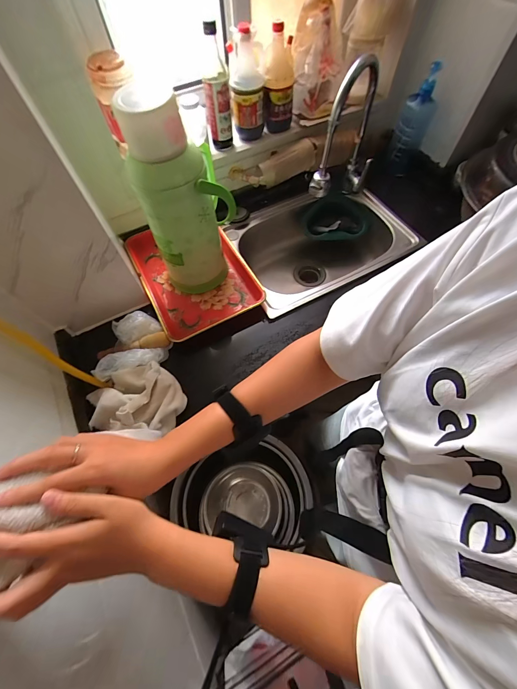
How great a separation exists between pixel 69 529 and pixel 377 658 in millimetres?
265

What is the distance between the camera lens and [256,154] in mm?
847

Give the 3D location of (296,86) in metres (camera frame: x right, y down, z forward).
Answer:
(0.105, -0.703, 0.796)

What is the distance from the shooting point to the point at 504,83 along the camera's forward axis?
0.745 metres

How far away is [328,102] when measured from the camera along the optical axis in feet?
2.737

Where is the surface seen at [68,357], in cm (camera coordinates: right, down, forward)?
(-46.6, 3.3, 71.5)

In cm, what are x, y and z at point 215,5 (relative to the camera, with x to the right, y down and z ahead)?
(-11.4, -89.0, 76.5)

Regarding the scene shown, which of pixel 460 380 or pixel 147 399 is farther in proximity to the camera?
pixel 147 399

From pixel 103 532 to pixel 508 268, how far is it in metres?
0.374

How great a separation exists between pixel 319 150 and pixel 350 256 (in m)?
0.321

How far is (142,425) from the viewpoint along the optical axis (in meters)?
0.554

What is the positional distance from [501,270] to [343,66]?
936 mm

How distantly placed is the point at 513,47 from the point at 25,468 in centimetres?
119.7

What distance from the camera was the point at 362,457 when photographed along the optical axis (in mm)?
417

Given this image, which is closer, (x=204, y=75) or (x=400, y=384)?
(x=400, y=384)

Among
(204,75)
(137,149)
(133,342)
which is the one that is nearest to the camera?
(137,149)

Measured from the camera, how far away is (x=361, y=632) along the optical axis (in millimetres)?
240

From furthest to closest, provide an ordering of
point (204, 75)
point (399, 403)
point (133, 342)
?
1. point (204, 75)
2. point (133, 342)
3. point (399, 403)

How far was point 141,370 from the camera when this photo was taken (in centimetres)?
63.6

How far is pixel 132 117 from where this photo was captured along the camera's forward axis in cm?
44.2

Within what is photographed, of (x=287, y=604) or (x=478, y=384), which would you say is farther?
(x=287, y=604)

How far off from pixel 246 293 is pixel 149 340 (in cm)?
27.1

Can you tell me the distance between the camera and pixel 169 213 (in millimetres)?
566
